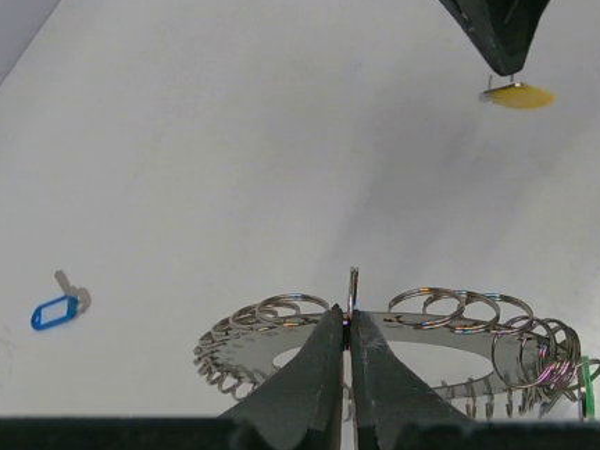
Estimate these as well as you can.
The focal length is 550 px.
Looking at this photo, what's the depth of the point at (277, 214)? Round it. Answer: Roughly 16 inches
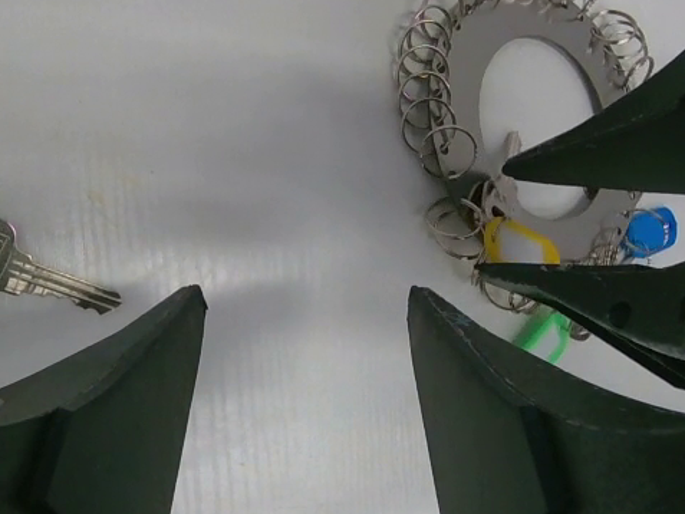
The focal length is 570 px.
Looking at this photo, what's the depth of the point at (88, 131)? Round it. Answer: Roughly 6 inches
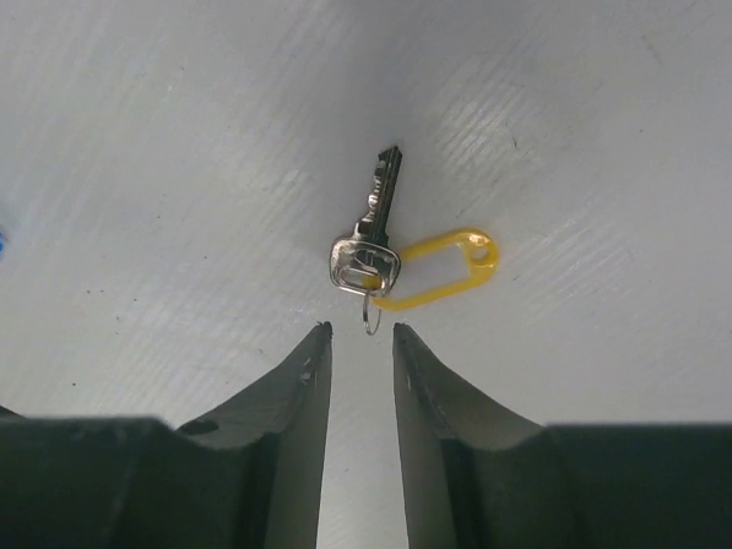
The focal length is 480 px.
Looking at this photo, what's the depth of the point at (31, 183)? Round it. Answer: Roughly 6 inches
